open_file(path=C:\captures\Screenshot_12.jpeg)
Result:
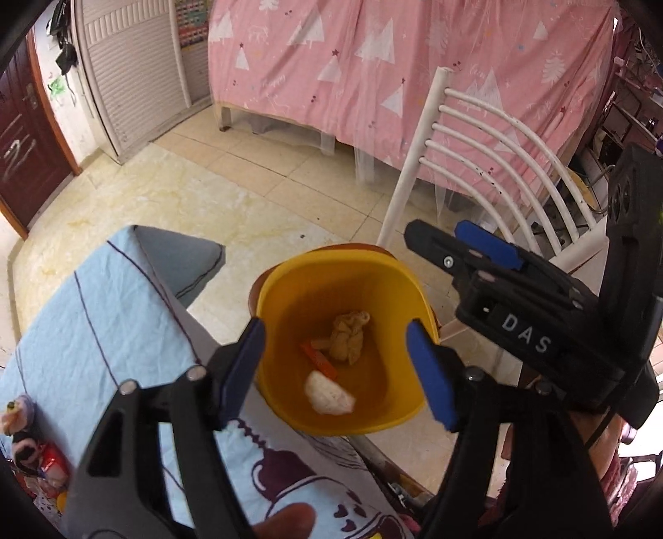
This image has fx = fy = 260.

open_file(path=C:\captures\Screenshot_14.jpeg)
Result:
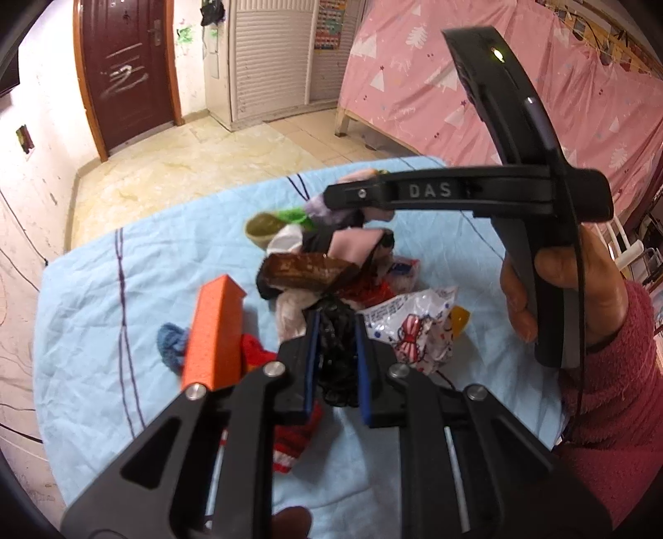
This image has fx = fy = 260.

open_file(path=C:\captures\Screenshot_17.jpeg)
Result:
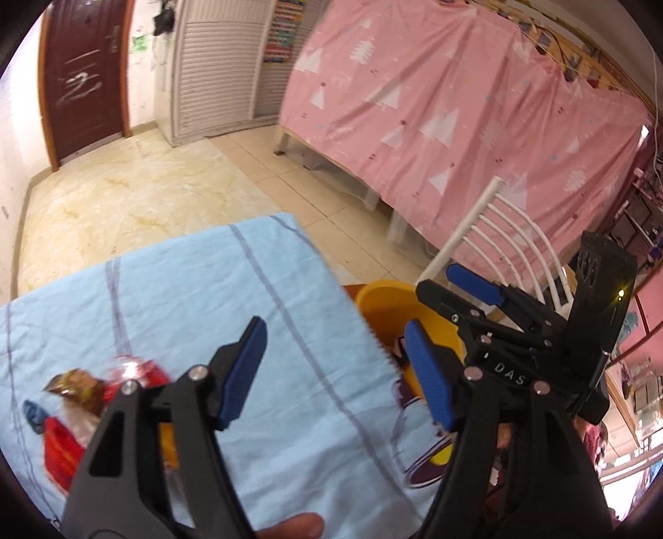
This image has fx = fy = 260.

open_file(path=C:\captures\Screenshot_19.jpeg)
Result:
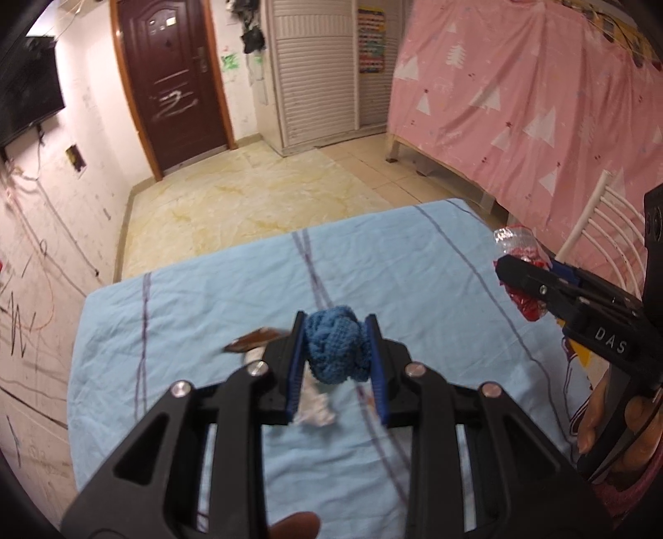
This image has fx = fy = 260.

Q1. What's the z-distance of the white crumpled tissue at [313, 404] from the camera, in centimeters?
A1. 16.2 centimetres

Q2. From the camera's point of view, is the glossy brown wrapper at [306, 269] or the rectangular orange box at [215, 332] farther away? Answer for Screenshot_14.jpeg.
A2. the glossy brown wrapper

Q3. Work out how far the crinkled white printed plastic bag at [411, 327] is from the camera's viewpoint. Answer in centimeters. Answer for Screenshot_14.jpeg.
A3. 12.7 centimetres

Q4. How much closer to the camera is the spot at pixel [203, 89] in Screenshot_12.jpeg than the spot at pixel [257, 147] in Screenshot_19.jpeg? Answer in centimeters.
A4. 56.1 centimetres

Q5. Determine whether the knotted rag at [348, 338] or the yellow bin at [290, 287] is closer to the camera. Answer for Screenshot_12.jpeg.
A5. the yellow bin

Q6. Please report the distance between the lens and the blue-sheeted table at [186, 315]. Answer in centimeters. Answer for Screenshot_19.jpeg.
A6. 22.7 centimetres

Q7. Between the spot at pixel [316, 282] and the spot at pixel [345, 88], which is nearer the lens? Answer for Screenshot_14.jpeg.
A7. the spot at pixel [316, 282]

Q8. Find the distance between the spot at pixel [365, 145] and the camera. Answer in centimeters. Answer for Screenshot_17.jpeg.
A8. 134.5 centimetres

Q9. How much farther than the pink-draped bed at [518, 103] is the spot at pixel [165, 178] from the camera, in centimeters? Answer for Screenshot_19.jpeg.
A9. 109.7 centimetres

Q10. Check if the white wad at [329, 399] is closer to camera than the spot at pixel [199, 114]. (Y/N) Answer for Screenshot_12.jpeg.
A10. Y

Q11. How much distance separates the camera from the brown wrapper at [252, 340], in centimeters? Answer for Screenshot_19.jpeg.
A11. 18.3 centimetres

